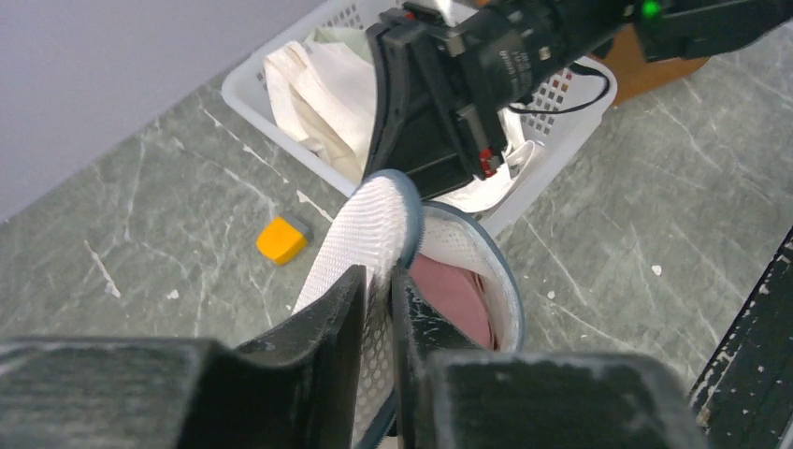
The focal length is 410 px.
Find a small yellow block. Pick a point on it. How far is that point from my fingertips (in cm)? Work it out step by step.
Where the fingertips would meet: at (378, 274), depth: about 14.9 cm
Small yellow block: at (281, 240), depth: about 43.4 cm
Forward = object depth - fingertip depth = 43.4 - 14.9 = 28.5 cm
Right of the fingertips: about -11.6 cm
Down from the fingertips: about -0.3 cm
Distance = sqrt(forward^2 + right^2 + down^2) = sqrt(28.5^2 + (-11.6)^2 + (-0.3)^2) = 30.8 cm
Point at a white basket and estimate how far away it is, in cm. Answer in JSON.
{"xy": [582, 86], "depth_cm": 40.4}
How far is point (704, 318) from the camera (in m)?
0.364
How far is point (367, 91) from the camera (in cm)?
45.0
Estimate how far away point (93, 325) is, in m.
0.433
